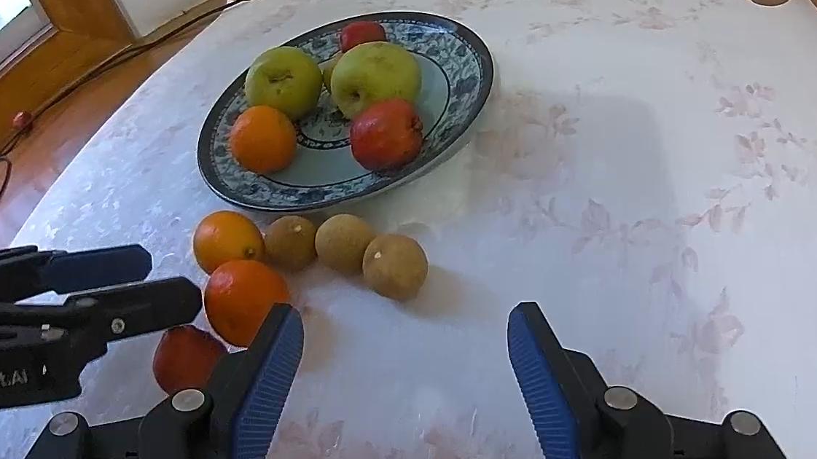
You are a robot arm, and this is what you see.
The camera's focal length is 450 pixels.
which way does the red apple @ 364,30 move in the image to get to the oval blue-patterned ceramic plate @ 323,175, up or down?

Down.

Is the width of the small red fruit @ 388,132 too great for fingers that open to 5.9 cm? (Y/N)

N.

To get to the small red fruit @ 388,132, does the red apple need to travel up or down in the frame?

Down.

